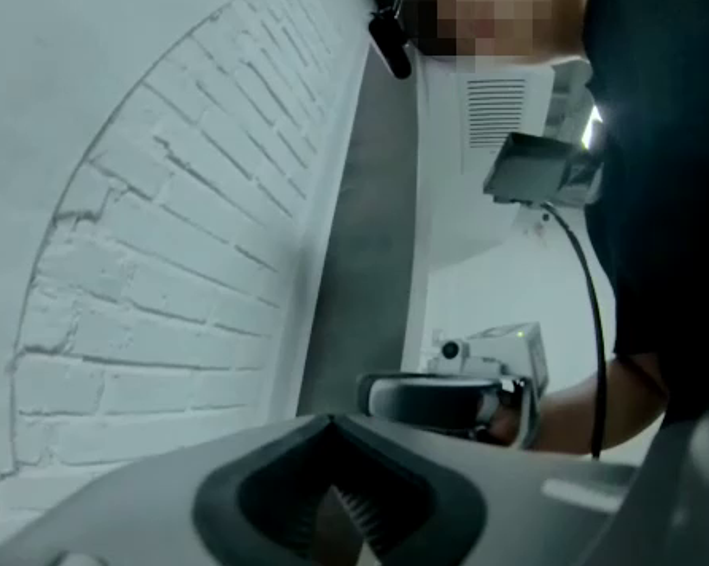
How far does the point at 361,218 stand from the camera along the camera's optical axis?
1.835 feet

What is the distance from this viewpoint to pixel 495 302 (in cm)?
307.6

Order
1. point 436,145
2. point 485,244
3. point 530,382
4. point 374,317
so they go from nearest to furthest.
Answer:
point 530,382 → point 374,317 → point 436,145 → point 485,244

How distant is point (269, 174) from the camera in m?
0.40

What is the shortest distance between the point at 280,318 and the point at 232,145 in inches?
12.50

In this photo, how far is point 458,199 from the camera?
2511 mm

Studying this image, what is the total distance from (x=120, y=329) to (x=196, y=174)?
0.22 metres

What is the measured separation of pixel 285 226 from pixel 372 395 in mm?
404

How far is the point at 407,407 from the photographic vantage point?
120mm

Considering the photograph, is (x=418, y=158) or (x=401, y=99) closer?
(x=418, y=158)

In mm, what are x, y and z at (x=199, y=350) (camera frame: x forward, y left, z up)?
(279, 212, -93)

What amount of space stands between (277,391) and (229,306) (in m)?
0.21

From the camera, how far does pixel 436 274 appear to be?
3461mm

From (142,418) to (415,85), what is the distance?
1.04 m

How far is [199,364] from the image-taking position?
0.913ft

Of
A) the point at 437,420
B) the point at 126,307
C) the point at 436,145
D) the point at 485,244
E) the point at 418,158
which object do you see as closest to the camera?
the point at 437,420

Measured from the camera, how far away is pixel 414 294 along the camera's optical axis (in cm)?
49.7

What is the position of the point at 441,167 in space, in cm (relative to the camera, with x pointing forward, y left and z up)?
(209.2, -80.8, 105.1)

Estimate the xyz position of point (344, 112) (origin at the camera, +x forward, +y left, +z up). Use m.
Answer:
(0.654, 0.016, 0.520)

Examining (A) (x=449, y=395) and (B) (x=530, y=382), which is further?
(B) (x=530, y=382)

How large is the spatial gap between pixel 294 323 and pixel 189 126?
0.39 m

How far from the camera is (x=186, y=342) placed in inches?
10.26

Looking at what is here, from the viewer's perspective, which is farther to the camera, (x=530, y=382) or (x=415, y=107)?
(x=415, y=107)
